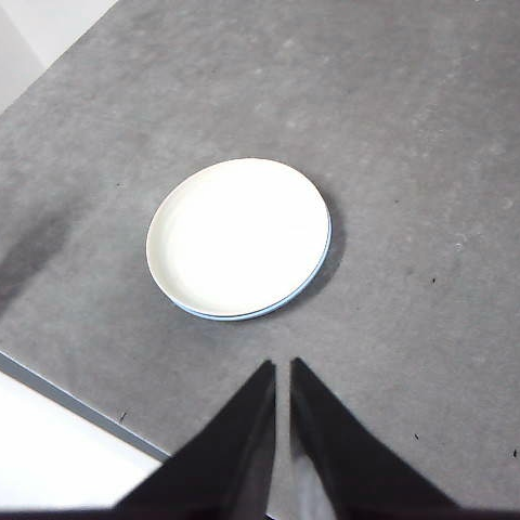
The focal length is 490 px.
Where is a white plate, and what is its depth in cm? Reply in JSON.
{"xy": [238, 237], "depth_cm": 55.1}
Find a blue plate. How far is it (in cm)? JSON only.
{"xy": [299, 289], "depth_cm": 48.5}
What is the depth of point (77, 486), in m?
0.451
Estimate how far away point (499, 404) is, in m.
0.404
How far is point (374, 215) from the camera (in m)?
0.537
